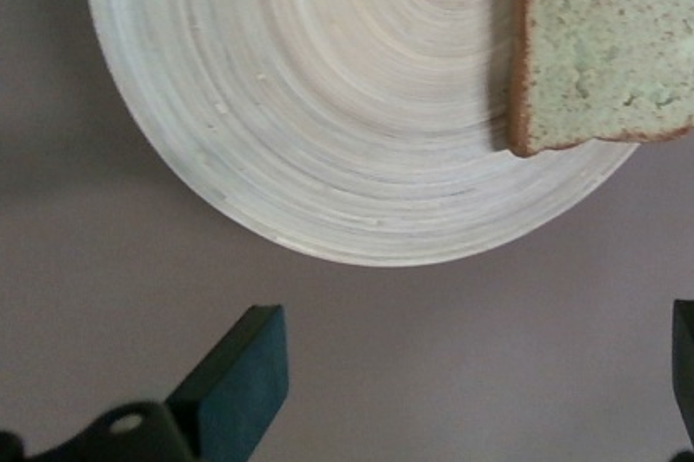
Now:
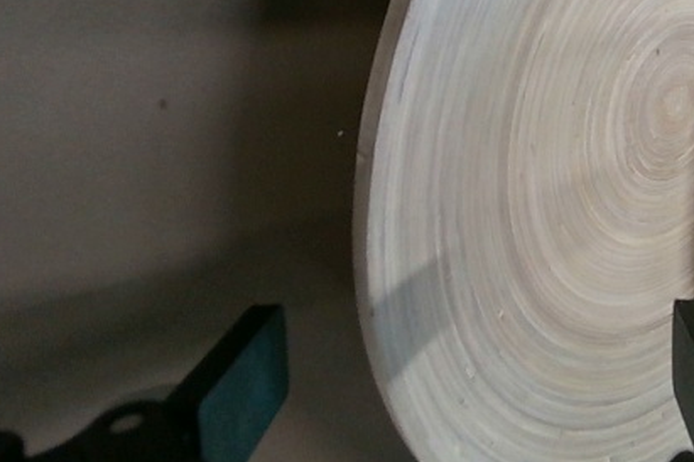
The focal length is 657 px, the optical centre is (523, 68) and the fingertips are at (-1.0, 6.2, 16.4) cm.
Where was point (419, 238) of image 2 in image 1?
out of view
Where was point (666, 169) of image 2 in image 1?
[453, 0]
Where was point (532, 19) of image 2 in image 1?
out of view
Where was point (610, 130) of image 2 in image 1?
out of view
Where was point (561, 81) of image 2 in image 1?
out of view
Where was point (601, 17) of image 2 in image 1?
out of view
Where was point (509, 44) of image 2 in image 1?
out of view
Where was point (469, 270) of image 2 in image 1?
[221, 30]
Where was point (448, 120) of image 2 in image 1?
out of view
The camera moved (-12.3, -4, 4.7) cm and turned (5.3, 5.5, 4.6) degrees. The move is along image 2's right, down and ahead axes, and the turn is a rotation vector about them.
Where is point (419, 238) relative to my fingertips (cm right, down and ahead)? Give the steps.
Same point in image 1: out of view, so can't triangulate
Depth by eye: about 16.3 cm
Right of the camera = (x - centre x) * depth / focal length = (419 - 523) * 16.3 / 657 = -2.6 cm
Down from the camera = (y - centre y) * depth / focal length = (238 - 68) * 16.3 / 657 = 4.2 cm
From the fingertips = (right, down, depth) - fingertips = (-2.6, 4.2, 16.3) - (-1.0, 6.2, 16.4) = (-1.6, -2.0, -0.1) cm
Is that point where the fingertips would close? no
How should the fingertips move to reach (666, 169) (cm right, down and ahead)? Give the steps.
Same point in image 1: (453, 0)
Lens distortion: small
With the camera's turn undone = (453, 0) rotated by (-5.3, -5.5, -4.6) degrees = (386, 69)
Disparity in x = 386 - 666 = -280 px
Pixels from centre = 386 - 523 = -137 px
Depth = (focal length * move right - pixels from centre * move ahead) / disparity = (657 * (-12.3) - (-137) * 4.7) / (-280) = (-8081.1 - (-643.9)) / (-280) = -7437.2 / (-280) = 26.6 cm
Right of the camera = (x - centre x) * depth / focal length = (666 - 523) * 26.6 / 657 = 5.8 cm
Down from the camera = (y - centre y) * depth / focal length = (169 - 68) * 26.6 / 657 = 4.1 cm
From the fingertips = (right, down, depth) - fingertips = (5.8, 4.1, 26.6) - (-1.0, 6.2, 16.4) = (6.8, -2.1, 10.2) cm
Is that point where the fingertips would close? no
